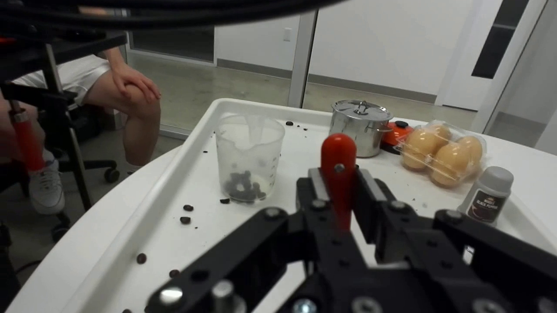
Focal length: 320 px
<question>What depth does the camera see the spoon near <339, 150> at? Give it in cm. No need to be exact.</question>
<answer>16</answer>
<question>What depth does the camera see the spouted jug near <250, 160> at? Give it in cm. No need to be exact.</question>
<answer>34</answer>
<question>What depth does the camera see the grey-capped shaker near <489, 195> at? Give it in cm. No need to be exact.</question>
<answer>37</answer>
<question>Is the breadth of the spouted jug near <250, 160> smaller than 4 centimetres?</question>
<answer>No</answer>
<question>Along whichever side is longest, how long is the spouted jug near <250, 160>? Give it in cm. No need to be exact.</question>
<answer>11</answer>
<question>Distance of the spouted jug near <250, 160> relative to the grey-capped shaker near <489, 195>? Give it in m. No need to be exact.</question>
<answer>0.28</answer>
